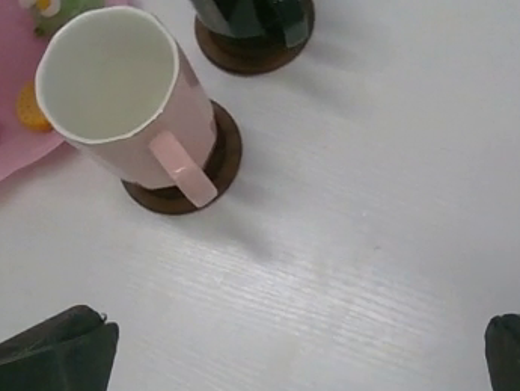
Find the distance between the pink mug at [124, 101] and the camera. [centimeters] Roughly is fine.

I'd say 37cm.

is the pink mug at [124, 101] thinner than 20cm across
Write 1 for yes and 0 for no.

1

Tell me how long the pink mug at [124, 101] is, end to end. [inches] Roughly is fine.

It's about 4in long.

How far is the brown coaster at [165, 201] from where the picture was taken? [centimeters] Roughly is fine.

The brown coaster at [165, 201] sits about 45cm away.

